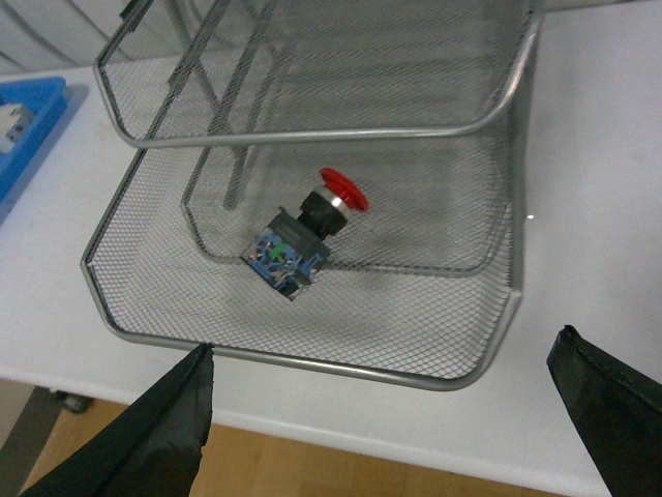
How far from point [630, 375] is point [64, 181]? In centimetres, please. 62.8 cm
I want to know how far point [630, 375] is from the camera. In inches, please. 3.1 in
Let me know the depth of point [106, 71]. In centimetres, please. 27.5 cm
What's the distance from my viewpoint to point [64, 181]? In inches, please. 21.2 in
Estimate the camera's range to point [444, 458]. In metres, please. 0.276 m
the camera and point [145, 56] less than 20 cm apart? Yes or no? no
